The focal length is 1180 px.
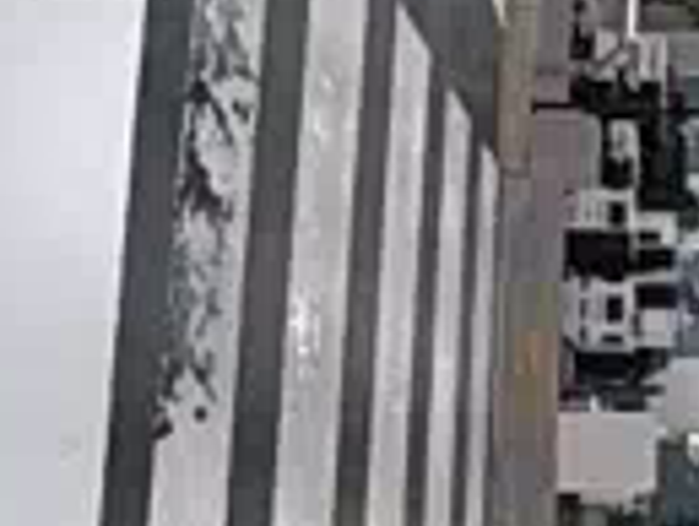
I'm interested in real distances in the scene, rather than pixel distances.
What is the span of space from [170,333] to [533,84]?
4.725 metres

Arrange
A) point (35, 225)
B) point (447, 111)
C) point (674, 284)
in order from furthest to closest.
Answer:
point (674, 284) → point (447, 111) → point (35, 225)

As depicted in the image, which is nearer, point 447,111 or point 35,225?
point 35,225

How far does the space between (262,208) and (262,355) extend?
37.0 centimetres

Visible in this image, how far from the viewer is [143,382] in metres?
2.460

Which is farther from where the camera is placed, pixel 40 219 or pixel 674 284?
pixel 674 284

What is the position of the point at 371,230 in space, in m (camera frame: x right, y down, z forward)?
(0.089, -0.110, 4.066)

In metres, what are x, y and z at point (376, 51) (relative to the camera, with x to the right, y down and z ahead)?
(0.107, -0.717, 4.083)

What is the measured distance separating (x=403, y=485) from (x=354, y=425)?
774 mm

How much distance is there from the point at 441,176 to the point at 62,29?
15.001 feet

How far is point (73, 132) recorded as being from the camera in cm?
63.9

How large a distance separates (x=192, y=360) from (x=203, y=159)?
44.2cm

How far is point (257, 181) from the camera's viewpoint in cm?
305.4

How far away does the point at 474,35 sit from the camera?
5.887 metres

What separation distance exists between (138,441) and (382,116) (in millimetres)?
2025

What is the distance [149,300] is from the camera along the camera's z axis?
8.172ft

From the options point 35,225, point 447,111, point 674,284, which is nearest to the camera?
point 35,225

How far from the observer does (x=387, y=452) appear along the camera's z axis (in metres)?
4.328

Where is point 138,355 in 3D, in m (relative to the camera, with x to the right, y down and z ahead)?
(-0.393, 0.180, 2.441)

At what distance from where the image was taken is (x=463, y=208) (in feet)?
18.487

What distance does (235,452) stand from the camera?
294.8 centimetres

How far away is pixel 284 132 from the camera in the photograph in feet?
10.570
